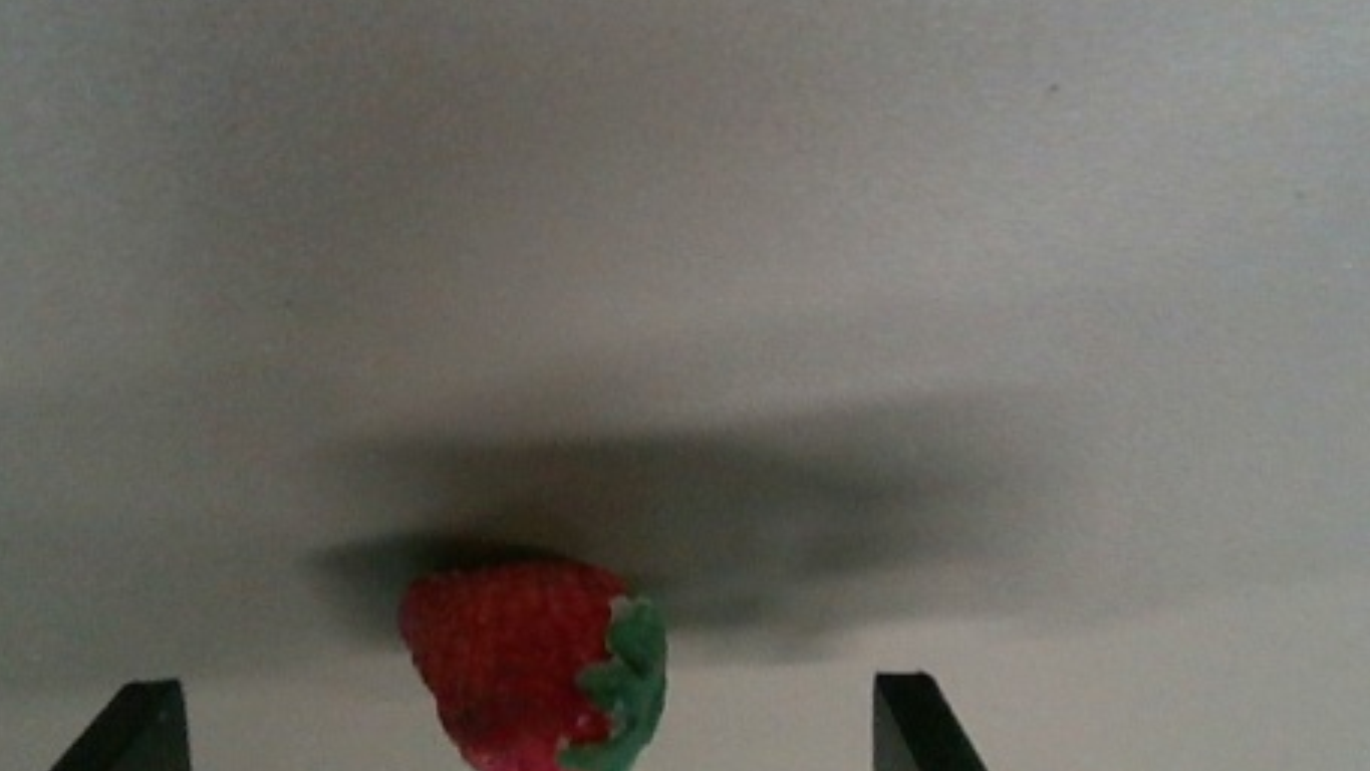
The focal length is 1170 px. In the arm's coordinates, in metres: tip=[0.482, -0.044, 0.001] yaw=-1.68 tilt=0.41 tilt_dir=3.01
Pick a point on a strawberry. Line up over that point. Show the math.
Strawberry: pixel (537, 652)
Spot straight below the gripper: (535, 654)
Error right in the image ≈ 0.002 m
Error up in the image ≈ 0.022 m
Image right, in the arm's axes = (cos(yaw), sin(yaw)) = (cos(-1.68), sin(-1.68)) = (-0.109, -0.994)
Image up, in the arm's axes = (-sin(yaw), cos(yaw)) = (0.994, -0.109)
Move = error right × image right + error up × image up = 0.002 × (-0.109, -0.994) + 0.022 × (0.994, -0.109) = (0.022, -0.004) m
Goal = tip + move = (0.482, -0.044) + (0.022, -0.004) = (0.504, -0.048) m
Length of the move = √(0.022² + (-0.004)²) = 0.022 m
Already lined up (within 0.02 m)? 0.022 ≥ 0.02, so no
